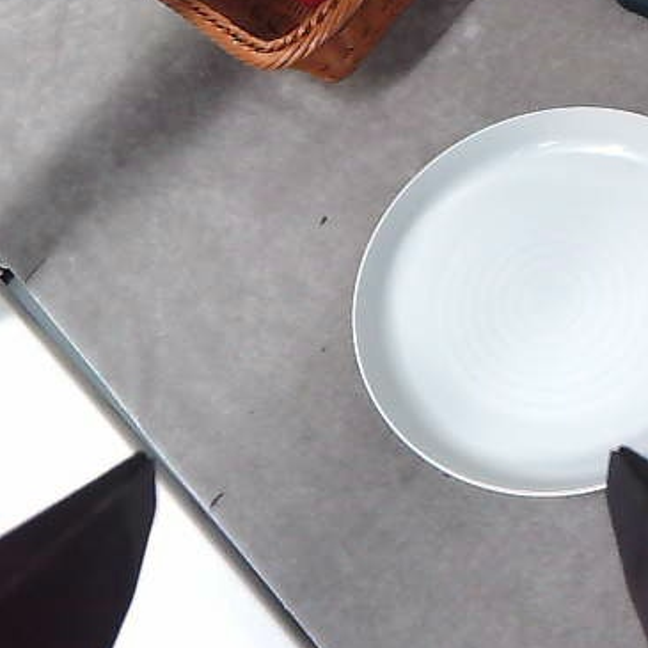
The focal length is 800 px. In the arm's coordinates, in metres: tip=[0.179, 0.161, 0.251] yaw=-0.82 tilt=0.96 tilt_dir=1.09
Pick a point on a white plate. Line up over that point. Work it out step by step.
White plate: at (563, 297)
Spot straight below the gripper: (638, 632)
Offset right in the picture ≈ -0.010 m
Offset up in the picture ≈ 0.140 m
Picture right, in the arm's axes = (cos(yaw), sin(yaw)) = (cos(-0.82), sin(-0.82)) = (0.682, -0.731)
Picture up, in the arm's axes = (-sin(yaw), cos(yaw)) = (0.731, 0.682)
Move = offset right · picture right + offset up · picture up = -0.010 · (0.682, -0.731) + 0.140 · (0.731, 0.682) = (0.096, 0.103) m
Target = tip + move = (0.179, 0.161) + (0.096, 0.103) = (0.275, 0.264) m
Length of the move = √(0.096² + 0.103²) = 0.141 m
Lined up already (within 0.02 m)? 0.141 ≥ 0.02, so no
